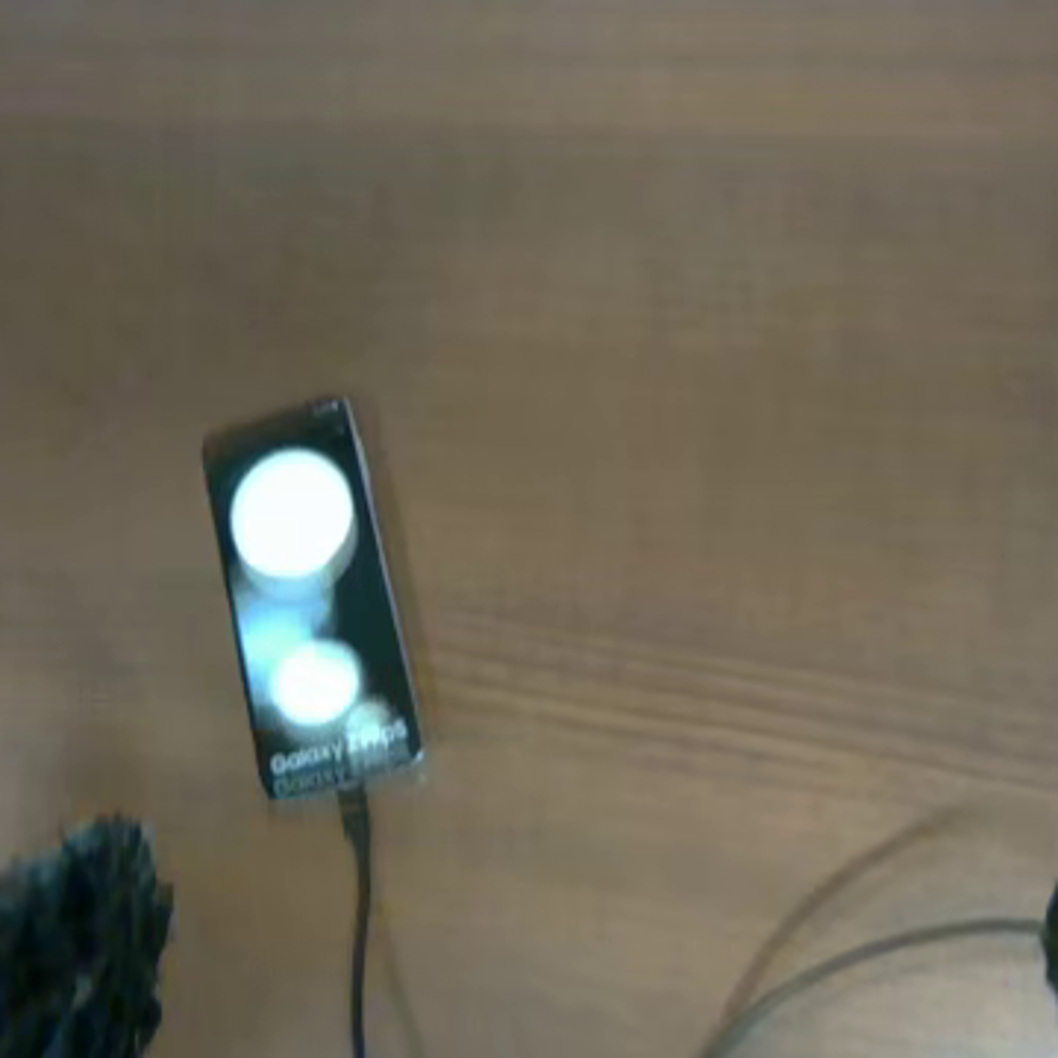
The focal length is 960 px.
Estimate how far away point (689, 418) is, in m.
0.405
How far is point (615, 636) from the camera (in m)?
0.389
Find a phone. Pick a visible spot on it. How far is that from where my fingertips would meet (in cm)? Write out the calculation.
Where the fingertips would meet: at (616, 877), depth ≈ 9.5 cm
Phone: at (327, 686), depth ≈ 39.5 cm
Ahead = object depth - fingertip depth = 39.5 - 9.5 = 30.0 cm
Right of the fingertips ≈ -12.0 cm
Down from the fingertips ≈ 3.1 cm
Total distance = √(ahead² + right² + down²) = √(30.0² + (-12.0)² + 3.1²) = 32.5 cm
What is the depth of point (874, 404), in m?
0.395
